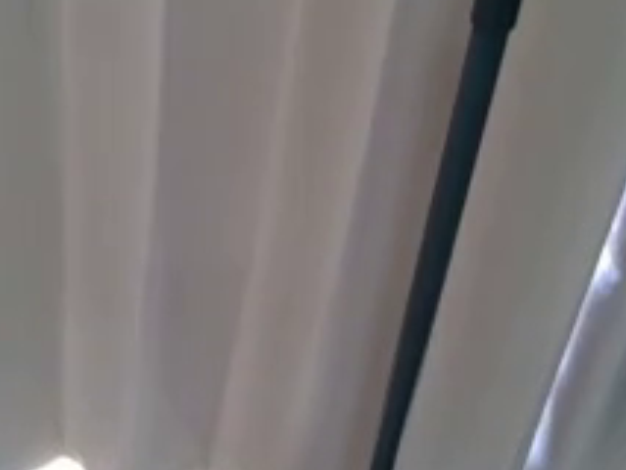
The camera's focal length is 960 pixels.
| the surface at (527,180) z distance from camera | 89.6 centimeters |
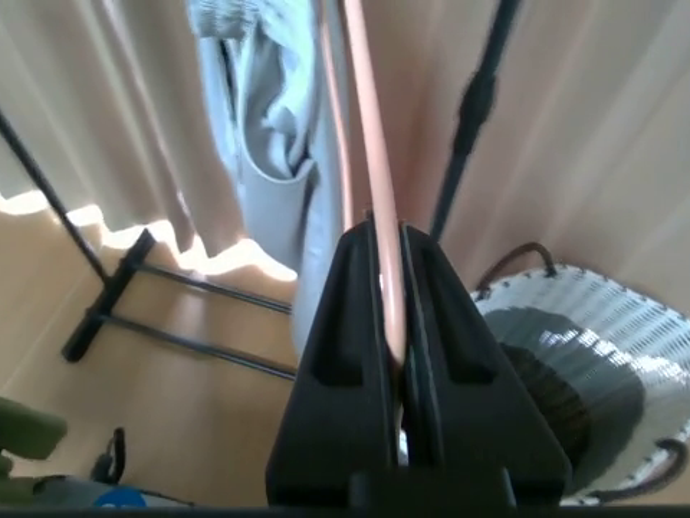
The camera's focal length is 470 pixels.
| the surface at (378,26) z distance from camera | 65.5 centimeters |
